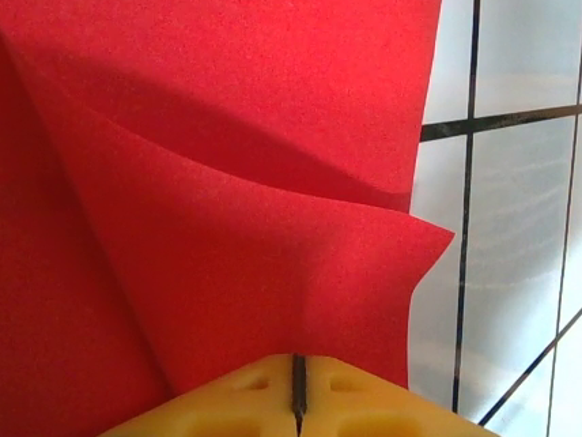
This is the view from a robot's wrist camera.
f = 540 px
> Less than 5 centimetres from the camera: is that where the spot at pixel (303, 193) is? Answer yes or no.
no
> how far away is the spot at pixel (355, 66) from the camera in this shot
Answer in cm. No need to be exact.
10 centimetres
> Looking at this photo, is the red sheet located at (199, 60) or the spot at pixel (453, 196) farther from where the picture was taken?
the spot at pixel (453, 196)
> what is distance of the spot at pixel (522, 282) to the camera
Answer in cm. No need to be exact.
19 centimetres
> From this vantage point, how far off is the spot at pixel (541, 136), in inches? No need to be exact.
7 inches
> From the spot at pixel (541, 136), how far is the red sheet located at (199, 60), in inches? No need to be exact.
6 inches
